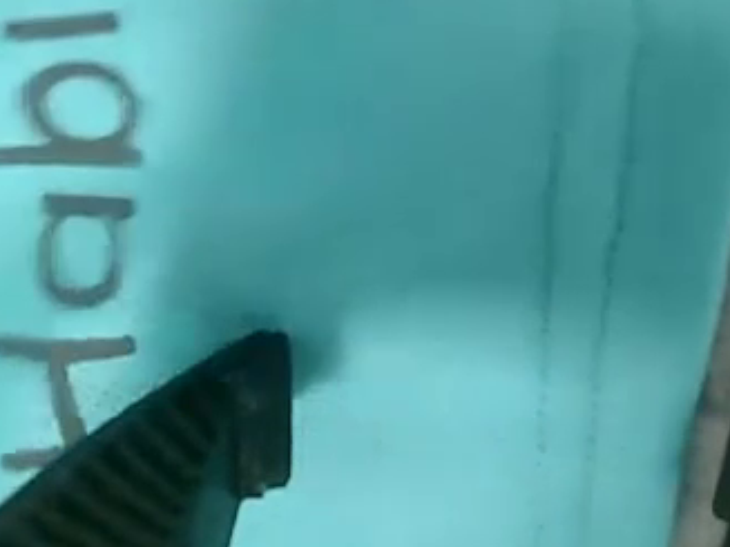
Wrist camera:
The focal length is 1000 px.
Please report the distance between the lens and pixel (628, 541).
Answer: about 13.2 cm
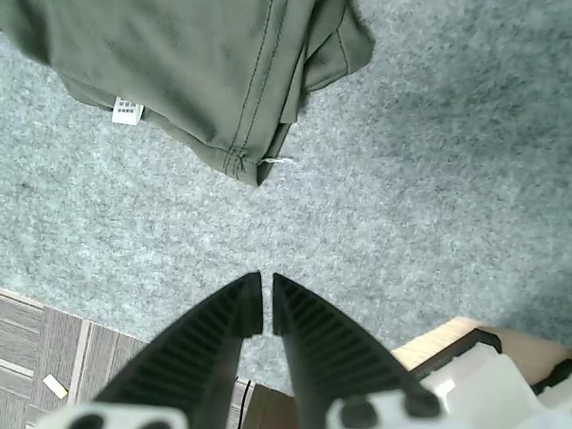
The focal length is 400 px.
Please report the distance between the lens and the sewn label seen at (127, 109).
Answer: about 21.1 cm
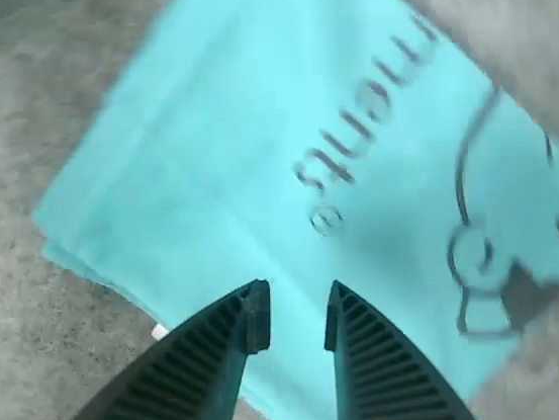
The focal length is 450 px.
Please report the distance between the lens and pixel (16, 48).
Answer: about 17.1 cm
